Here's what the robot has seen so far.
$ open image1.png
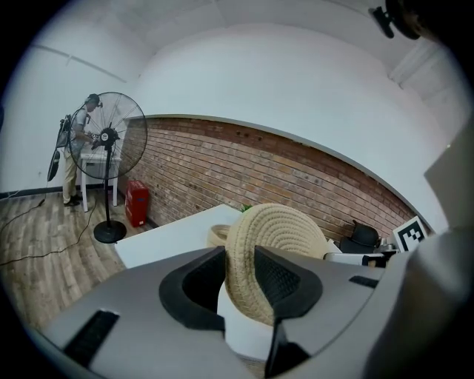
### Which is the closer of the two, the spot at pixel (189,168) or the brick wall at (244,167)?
Pretty sure it's the brick wall at (244,167).

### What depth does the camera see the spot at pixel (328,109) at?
Looks like 56.7 centimetres.

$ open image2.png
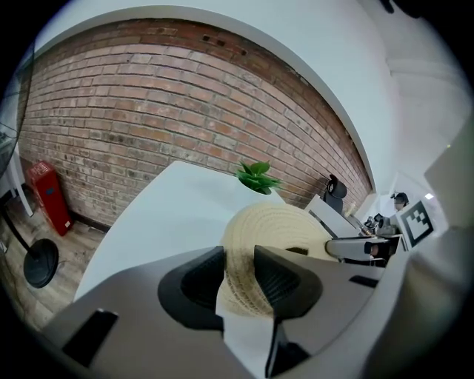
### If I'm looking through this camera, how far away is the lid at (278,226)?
That's 13.2 centimetres.

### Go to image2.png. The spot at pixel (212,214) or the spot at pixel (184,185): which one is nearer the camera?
The spot at pixel (212,214), by the look of it.

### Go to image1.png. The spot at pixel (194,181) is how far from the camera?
The camera is 104.9 centimetres from the spot at pixel (194,181).

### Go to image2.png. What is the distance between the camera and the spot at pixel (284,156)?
Roughly 66.0 centimetres.

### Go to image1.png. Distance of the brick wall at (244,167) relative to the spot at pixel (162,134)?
Roughly 113.9 centimetres in a straight line.

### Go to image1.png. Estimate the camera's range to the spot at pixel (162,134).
It's about 114.8 centimetres away.

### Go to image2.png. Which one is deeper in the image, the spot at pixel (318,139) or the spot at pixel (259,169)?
The spot at pixel (318,139) is farther.

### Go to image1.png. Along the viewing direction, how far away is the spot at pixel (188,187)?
The depth is 107.2 centimetres.

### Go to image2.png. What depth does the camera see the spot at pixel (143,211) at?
Roughly 20.2 centimetres.

